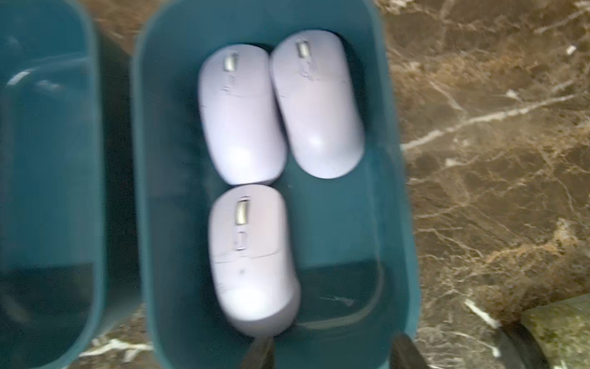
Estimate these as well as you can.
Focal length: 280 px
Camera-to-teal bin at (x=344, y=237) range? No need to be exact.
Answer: 9 inches
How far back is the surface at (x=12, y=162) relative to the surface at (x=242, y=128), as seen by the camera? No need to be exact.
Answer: 3 inches
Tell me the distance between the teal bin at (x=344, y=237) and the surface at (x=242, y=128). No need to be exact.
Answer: 4 inches
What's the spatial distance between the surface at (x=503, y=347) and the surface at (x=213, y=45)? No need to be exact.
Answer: 12 inches
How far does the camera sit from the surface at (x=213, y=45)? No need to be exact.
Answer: 9 inches
